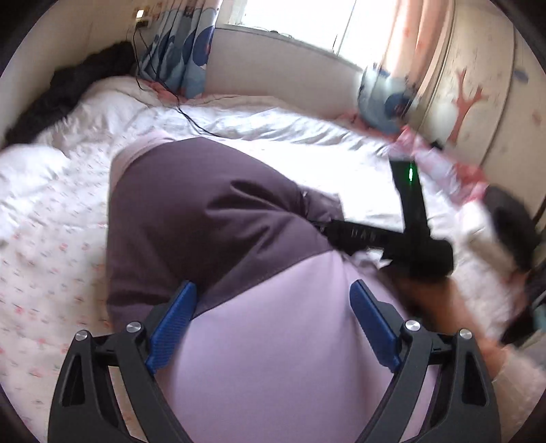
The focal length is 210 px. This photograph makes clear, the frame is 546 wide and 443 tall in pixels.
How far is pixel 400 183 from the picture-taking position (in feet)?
0.516

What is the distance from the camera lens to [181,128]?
558mm

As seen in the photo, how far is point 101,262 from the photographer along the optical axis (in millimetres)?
189

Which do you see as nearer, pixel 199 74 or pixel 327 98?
pixel 199 74

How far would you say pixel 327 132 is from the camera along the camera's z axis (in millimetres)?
809

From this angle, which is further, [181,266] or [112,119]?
[112,119]

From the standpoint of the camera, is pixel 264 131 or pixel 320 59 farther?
pixel 320 59

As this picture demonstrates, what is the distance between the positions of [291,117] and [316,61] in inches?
19.00

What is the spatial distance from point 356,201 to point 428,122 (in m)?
1.391

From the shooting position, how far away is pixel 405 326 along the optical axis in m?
0.069

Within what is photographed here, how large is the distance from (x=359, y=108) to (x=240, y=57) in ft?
2.434

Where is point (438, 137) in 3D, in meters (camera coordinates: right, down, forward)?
(1.217, -0.673, 1.079)

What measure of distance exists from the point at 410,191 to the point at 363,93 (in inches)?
47.26

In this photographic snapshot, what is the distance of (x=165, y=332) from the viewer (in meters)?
0.078

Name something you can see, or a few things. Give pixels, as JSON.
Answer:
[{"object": "padded jacket", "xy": [212, 218]}, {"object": "thin black cable", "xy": [191, 119]}, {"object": "wardrobe", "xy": [478, 102]}, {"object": "patterned curtain", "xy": [184, 44]}, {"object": "flowered bed sheet", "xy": [51, 239]}]

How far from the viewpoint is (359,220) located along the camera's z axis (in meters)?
0.419

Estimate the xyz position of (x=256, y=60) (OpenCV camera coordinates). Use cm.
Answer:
(-8.3, -82.3, 77.6)

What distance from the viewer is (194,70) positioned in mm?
663
